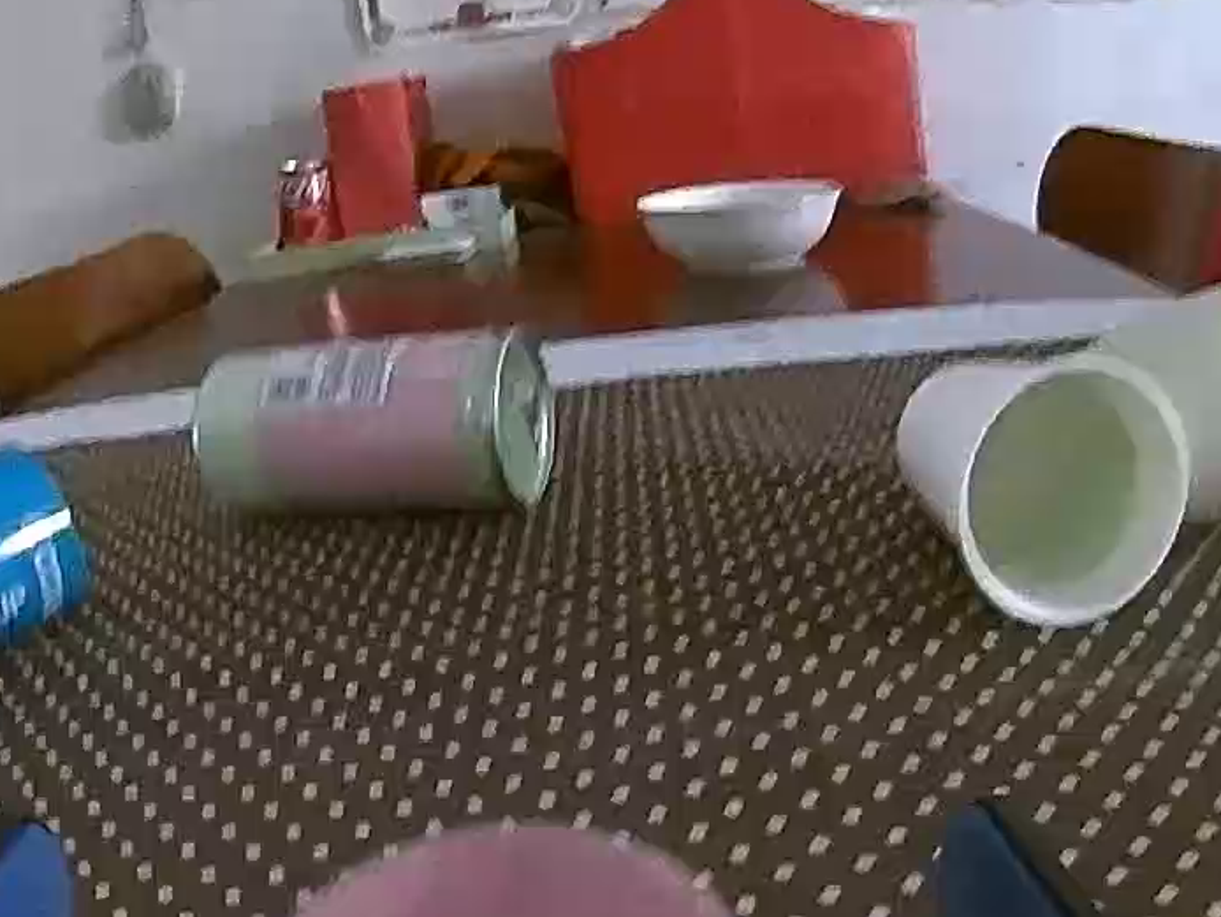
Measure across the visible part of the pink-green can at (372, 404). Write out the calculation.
Actual span: about 6.6 cm
Endpoints: (371, 341), (375, 510)
Span in the image = sqrt((375 - 371)^2 + (510 - 341)^2) = 169 px
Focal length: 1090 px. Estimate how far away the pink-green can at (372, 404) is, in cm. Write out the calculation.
Distance from the camera = focal length * actual span / span in the image = 1090 * 6.6 / 169 = 42.6 cm
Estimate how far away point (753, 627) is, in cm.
31.6
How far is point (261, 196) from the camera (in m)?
1.46
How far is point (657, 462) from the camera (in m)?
0.45
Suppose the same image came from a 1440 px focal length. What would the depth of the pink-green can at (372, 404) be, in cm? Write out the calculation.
Distance from the camera = focal length * actual span / span in the image = 1440 * 6.6 / 169 = 56.2 cm
